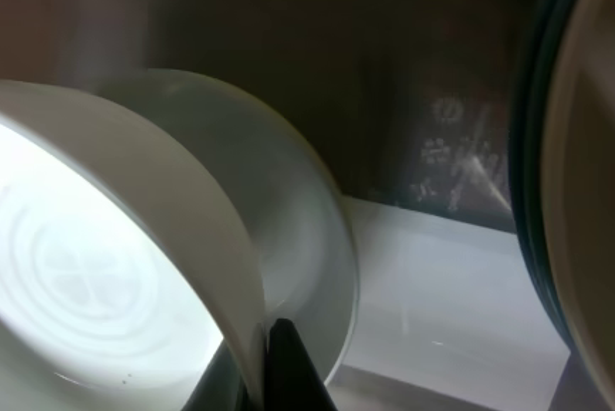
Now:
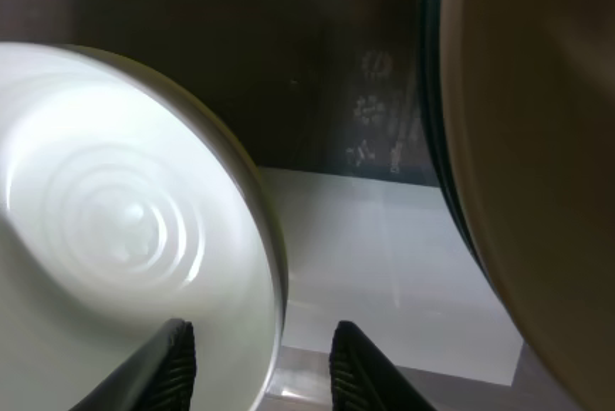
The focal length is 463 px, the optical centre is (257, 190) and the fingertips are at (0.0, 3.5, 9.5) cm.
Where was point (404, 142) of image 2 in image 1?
[464, 185]
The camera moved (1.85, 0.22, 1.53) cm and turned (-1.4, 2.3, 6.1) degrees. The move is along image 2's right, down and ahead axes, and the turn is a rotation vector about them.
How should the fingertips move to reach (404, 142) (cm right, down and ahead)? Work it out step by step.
Same point in image 1: (464, 185)
Lens distortion: small
Corrected for the turn = (464, 185) rotated by (1.4, -2.3, -6.1) degrees = (440, 153)
Disparity in x = 440 - 404 = 36 px
Pixels from centre = 440 - 257 = 183 px
Depth = (focal length × move right - pixels from centre × move ahead) / disparity = (463 × 1.85 - 183 × 1.53) / 36 = (856.55 - 279.99) / 36 = 576.56 / 36 = 16.0 cm
Right of the camera = (x - centre x) × depth / focal length = (404 - 257) × 16.0 / 463 = 5.1 cm
Down from the camera = (y - centre y) × depth / focal length = (142 - 190) × 16.0 / 463 = -1.7 cm
Offset = (right, down, depth) - fingertips = (5.1, -1.7, 16.0) - (0.0, 3.5, 9.5) = (5.1, -5.2, 6.5) cm
If I closed now, would that point be between the fingertips? no
